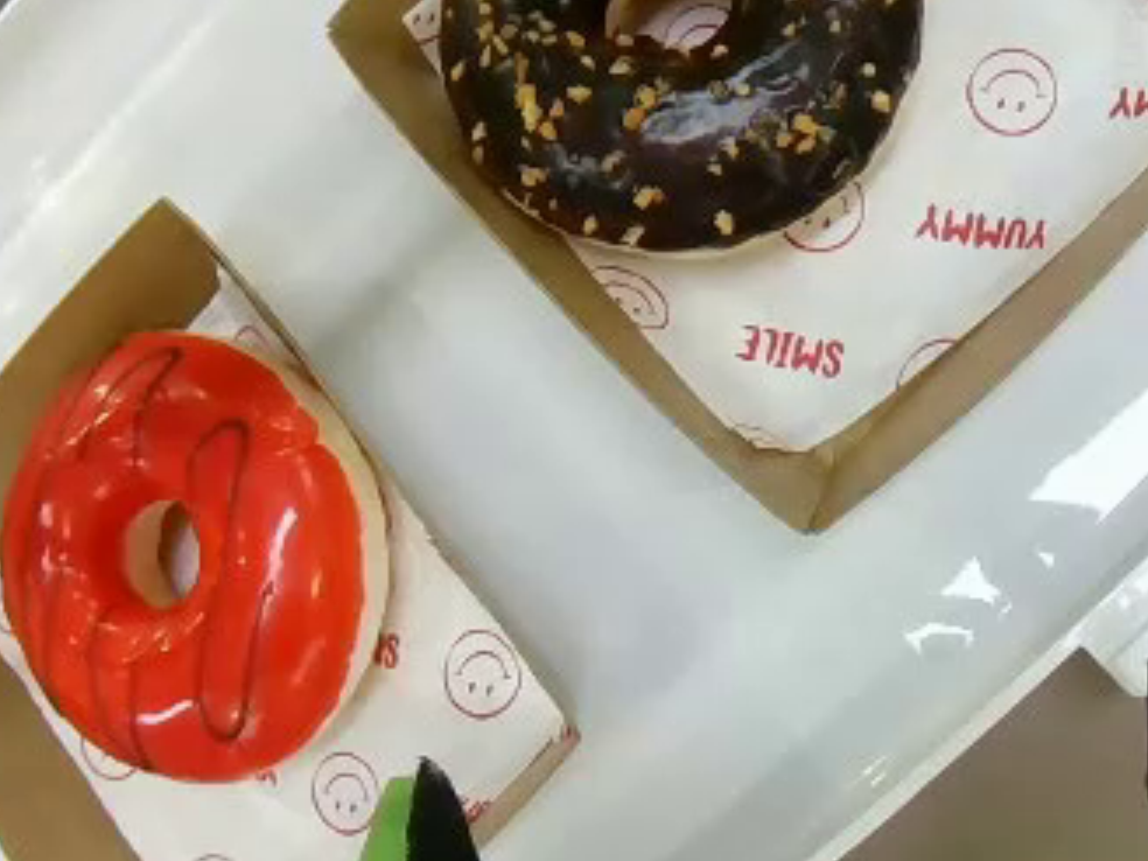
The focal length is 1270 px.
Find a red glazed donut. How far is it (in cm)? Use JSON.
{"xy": [204, 687], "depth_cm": 22.8}
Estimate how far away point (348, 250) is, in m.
0.269
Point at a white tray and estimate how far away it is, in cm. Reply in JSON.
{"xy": [771, 687], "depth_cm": 23.6}
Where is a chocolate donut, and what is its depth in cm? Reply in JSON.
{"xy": [649, 145], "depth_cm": 21.7}
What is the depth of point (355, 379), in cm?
26.5
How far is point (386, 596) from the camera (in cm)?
24.1
